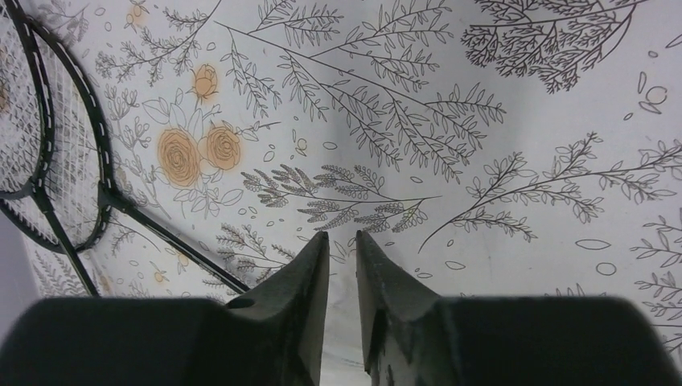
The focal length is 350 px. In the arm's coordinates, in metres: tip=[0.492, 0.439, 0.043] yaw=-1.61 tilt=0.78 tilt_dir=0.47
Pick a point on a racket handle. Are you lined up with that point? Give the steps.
Racket handle: pixel (41, 197)
Where the gripper would land, going straight down: (371, 220)
Offset right in the image ~ -0.300 m
Offset up in the image ~ -0.012 m (measured parallel to the ground, though from here the point appears above the landing spot)
Image right, in the arm's axes = (cos(yaw), sin(yaw)) = (cos(-1.61), sin(-1.61)) = (-0.039, -0.999)
Image up, in the arm's axes = (-sin(yaw), cos(yaw)) = (0.999, -0.039)
Move = offset right * image right + offset up * image up = -0.300 * (-0.039, -0.999) + (-0.012) * (0.999, -0.039) = (0.000, 0.300) m
New position = tip + move = (0.492, 0.439) + (0.000, 0.300) = (0.492, 0.739) m
Length of the move = sqrt(0.000**2 + 0.300**2) = 0.300 m
Lined up (within 0.02 m)? 0.300 >= 0.02, so no
